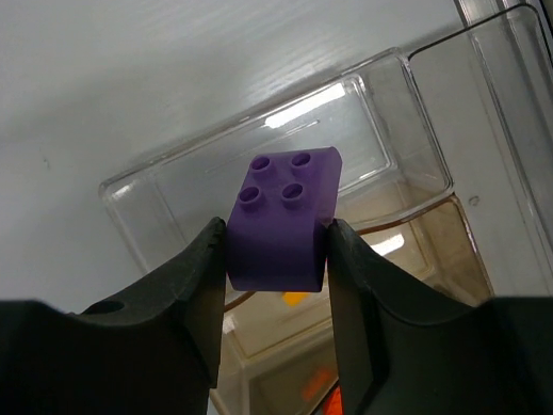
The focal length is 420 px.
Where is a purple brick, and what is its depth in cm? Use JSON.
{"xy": [283, 211], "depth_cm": 13.7}
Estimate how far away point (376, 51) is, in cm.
26.2
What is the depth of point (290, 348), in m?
0.282
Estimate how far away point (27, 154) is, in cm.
24.3
